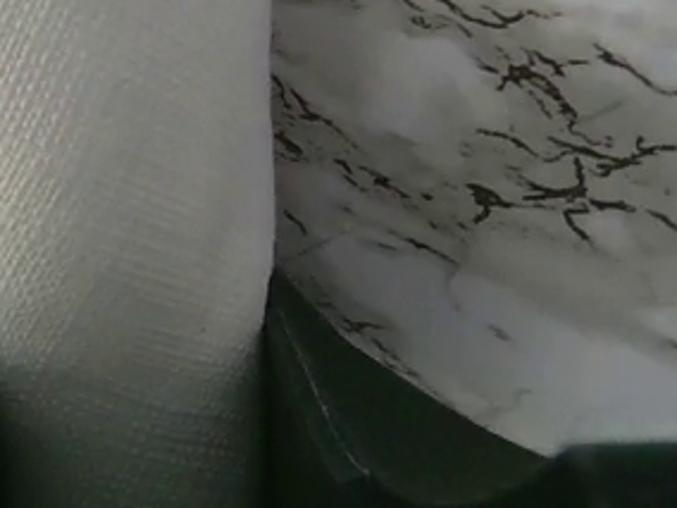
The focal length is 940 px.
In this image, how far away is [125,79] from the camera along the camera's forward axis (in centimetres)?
9.4

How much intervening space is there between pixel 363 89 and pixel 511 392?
0.167 ft

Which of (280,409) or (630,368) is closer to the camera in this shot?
(280,409)

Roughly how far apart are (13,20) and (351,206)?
64 millimetres

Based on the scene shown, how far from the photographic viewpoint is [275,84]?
0.134m

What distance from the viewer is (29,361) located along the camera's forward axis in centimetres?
10.3

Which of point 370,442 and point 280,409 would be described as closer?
point 370,442

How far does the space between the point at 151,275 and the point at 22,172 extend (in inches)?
0.72

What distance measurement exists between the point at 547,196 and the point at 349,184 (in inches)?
1.08

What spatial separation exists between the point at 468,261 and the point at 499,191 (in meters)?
0.012

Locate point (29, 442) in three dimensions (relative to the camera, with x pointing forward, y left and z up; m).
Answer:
(0.108, 0.036, -0.022)

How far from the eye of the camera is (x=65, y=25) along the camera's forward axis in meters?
0.090

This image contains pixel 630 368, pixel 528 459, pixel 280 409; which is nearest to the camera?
pixel 528 459

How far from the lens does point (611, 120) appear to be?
0.396ft

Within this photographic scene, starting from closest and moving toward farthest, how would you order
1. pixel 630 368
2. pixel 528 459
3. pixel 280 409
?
pixel 528 459 → pixel 280 409 → pixel 630 368

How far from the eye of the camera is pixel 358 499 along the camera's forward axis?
6.3 cm

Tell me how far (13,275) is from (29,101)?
0.78 inches

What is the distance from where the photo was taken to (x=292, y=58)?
131 millimetres

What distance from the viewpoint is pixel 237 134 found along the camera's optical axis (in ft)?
0.350

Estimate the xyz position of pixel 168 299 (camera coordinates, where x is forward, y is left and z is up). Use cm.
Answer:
(10.4, 1.9, -0.5)

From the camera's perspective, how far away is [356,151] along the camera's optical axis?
13.5 cm

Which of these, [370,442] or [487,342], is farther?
[487,342]

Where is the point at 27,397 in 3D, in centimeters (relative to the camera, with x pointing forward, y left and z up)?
(10.6, 3.6, -1.7)
